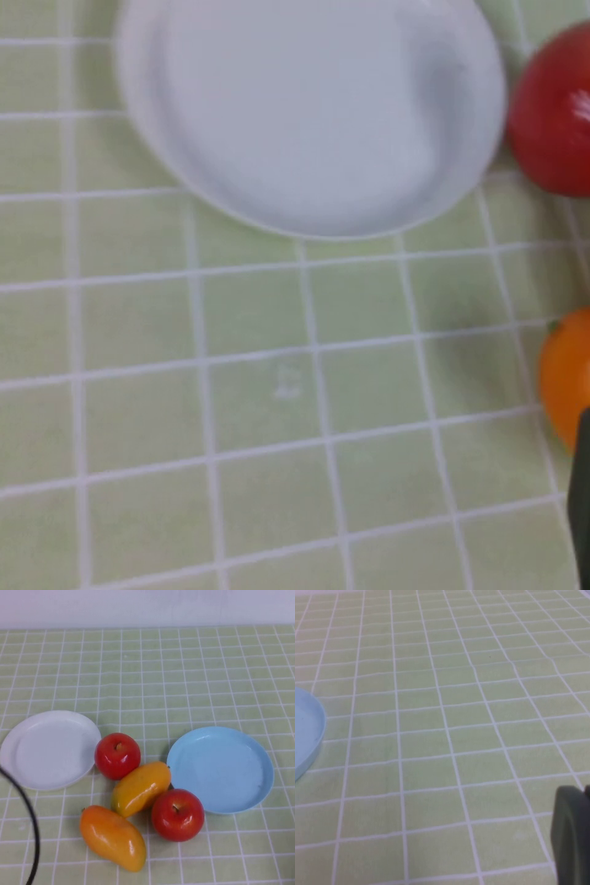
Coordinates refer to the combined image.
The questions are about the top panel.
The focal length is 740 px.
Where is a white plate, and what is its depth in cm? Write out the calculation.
Location: (311, 111)
Edges: (131, 118), (503, 118)
Size in the image = 503 - 131 = 372 px
Actual size ≈ 17.1 cm
Depth = focal length × actual size / size in the image = 740 × 17.1 / 372 = 34.0 cm
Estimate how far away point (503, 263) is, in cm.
35.4
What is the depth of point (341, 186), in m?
0.348
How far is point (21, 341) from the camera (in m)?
0.294
